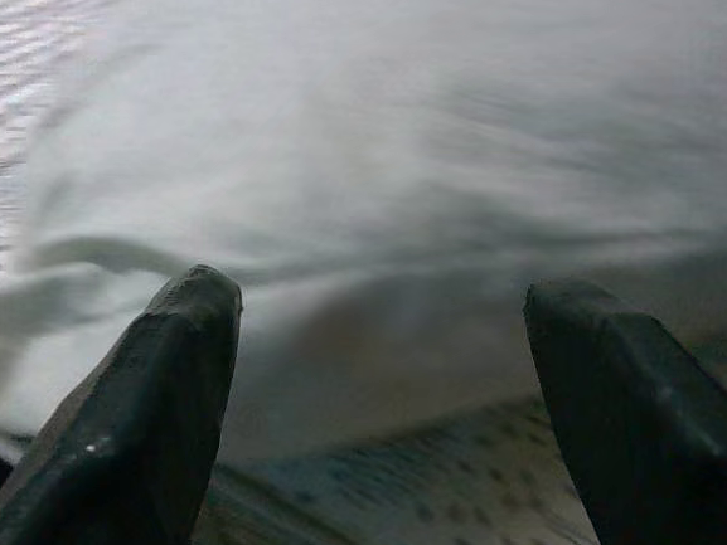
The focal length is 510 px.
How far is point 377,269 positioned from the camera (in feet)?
0.474

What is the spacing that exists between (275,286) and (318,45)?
10.1 cm

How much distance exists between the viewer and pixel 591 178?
0.605ft

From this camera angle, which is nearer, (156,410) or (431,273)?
(156,410)

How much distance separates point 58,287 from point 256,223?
0.063 meters

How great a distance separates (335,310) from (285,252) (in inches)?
0.83

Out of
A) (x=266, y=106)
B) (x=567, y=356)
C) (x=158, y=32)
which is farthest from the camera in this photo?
(x=158, y=32)

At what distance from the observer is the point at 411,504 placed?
0.802ft

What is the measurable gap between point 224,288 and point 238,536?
0.660ft

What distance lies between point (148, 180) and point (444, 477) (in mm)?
194

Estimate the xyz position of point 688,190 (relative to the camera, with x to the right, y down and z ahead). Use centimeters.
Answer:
(12.6, -3.2, 20.1)

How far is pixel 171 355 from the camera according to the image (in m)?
0.066

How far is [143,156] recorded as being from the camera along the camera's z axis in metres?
0.160

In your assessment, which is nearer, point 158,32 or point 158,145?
point 158,145

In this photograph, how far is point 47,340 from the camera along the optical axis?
0.146 meters

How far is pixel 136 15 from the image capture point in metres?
0.229

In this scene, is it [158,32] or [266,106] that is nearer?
[266,106]

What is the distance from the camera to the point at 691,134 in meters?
0.207

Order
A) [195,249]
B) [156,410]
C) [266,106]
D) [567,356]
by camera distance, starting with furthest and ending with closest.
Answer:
[266,106]
[195,249]
[567,356]
[156,410]

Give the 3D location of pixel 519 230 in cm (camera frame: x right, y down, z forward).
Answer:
(5.0, -1.3, 16.6)

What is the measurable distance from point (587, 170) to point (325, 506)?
0.609 ft

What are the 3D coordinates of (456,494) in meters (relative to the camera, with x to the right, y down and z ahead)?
(0.045, 0.107, 0.249)

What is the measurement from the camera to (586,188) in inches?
7.19
